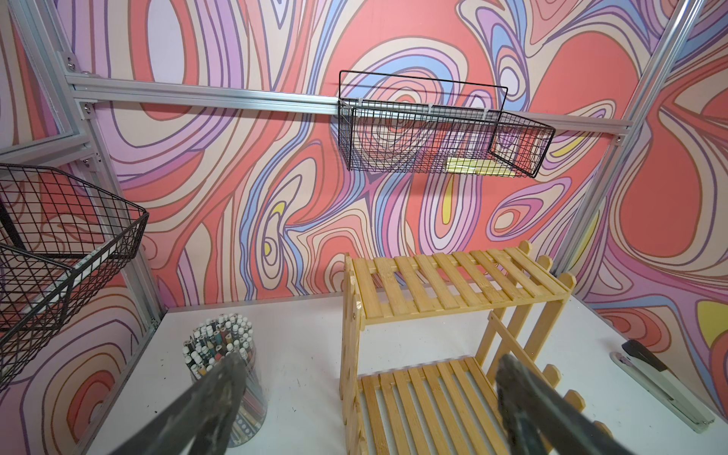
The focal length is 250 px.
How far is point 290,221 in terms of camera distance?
2.012 ft

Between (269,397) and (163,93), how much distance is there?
0.535 metres

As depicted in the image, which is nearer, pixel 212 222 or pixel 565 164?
pixel 212 222

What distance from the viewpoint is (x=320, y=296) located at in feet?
2.315

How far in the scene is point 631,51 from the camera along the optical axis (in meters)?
0.606

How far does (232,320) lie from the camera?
14.24 inches

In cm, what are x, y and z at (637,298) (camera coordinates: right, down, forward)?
(72.8, 18.6, 67.6)

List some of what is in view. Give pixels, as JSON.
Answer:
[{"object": "shelves", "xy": [452, 284]}]

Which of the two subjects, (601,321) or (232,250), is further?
(601,321)

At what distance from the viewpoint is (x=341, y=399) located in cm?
46.4

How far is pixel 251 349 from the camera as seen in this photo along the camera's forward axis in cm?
35.6

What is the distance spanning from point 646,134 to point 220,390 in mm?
983

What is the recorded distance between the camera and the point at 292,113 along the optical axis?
0.515 m

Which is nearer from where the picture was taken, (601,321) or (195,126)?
(195,126)

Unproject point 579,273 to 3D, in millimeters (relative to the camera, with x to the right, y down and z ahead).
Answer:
(701, 154, 829)

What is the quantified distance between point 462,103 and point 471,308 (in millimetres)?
467

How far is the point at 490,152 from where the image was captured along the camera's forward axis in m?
0.596

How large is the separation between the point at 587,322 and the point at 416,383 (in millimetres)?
536
